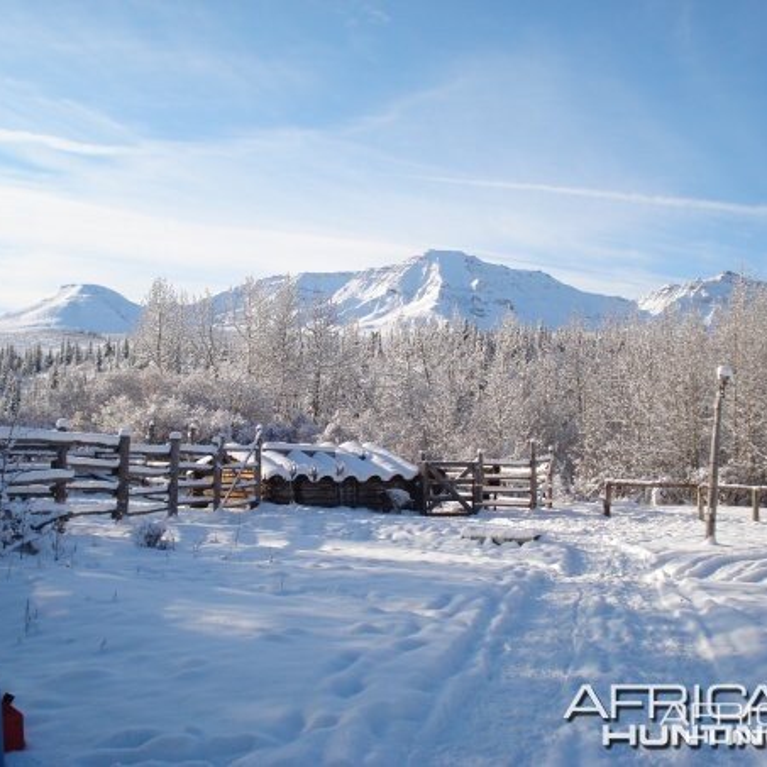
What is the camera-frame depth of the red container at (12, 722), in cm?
365.8
